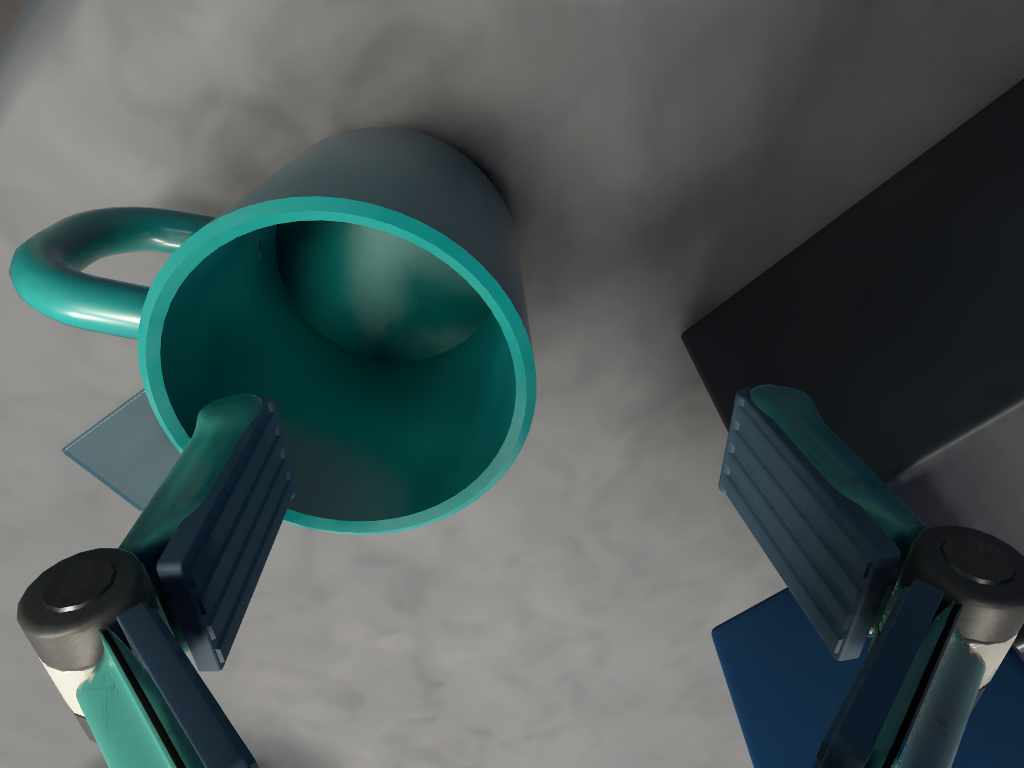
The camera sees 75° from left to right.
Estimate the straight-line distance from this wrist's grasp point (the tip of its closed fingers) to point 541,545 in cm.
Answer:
13.1

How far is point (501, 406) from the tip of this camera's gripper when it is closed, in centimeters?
1.5

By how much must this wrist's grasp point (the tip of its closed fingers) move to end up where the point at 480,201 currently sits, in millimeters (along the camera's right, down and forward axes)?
(-8, -53, 16)

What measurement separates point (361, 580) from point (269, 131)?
6.64 inches

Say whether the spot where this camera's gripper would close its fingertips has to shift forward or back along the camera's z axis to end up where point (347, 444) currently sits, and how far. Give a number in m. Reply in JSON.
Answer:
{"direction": "forward", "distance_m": 0.034}

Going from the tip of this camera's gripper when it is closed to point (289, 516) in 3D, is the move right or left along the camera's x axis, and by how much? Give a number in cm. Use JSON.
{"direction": "left", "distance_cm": 4.9}

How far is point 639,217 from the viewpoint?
190 mm

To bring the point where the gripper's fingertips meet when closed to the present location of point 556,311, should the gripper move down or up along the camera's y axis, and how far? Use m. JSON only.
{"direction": "up", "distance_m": 0.034}

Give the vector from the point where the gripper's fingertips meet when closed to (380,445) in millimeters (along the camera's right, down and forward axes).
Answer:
(-35, 4, 35)

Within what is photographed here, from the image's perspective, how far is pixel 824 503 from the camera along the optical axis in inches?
4.10

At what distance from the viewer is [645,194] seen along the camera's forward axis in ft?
0.613

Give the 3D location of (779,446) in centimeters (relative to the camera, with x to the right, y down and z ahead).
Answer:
(4.6, 1.1, 11.6)

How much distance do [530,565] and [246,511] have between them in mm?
164

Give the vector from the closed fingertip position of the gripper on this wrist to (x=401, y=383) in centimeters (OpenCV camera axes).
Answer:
(-3.3, -1.2, 6.0)

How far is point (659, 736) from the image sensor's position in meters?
0.323

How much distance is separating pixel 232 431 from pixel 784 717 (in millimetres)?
125

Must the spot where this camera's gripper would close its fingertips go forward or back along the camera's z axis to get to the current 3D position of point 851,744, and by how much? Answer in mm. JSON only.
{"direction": "back", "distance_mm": 66}

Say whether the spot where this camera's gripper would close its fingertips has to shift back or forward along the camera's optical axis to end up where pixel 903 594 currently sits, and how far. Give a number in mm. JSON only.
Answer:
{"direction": "back", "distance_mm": 47}

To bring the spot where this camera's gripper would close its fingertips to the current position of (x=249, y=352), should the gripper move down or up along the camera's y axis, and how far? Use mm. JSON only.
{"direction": "up", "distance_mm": 19}

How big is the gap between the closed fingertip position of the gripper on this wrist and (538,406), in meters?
0.088
